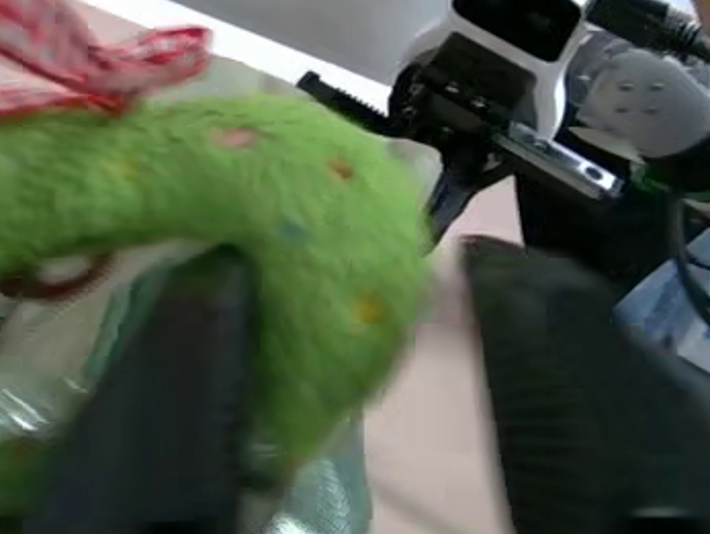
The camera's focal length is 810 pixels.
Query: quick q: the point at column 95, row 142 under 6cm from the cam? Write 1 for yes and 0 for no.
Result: 0
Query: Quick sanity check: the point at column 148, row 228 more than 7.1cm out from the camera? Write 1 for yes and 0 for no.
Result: 1
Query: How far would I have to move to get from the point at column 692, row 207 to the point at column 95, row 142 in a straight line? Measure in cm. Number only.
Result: 35.3
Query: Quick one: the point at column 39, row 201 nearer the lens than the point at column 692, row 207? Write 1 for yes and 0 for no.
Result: 1
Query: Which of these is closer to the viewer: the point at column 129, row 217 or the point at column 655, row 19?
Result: point at column 129, row 217
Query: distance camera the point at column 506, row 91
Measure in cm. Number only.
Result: 27.0
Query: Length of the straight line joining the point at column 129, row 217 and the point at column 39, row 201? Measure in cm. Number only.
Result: 1.1
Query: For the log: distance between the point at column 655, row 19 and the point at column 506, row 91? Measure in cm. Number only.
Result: 7.9
